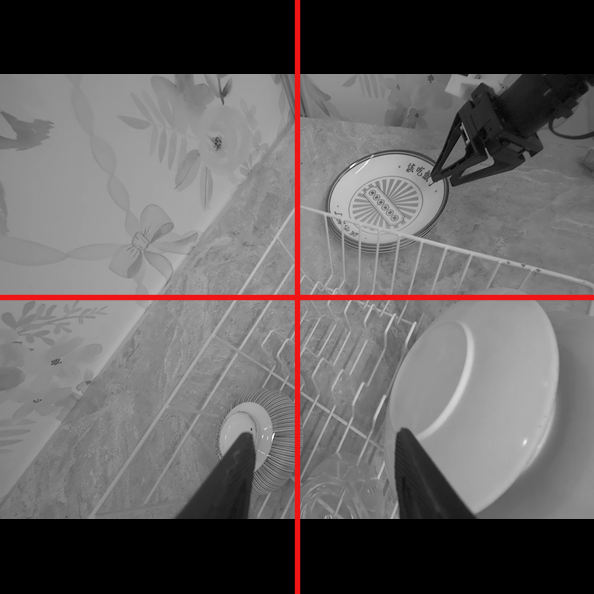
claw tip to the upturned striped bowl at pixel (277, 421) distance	8 in
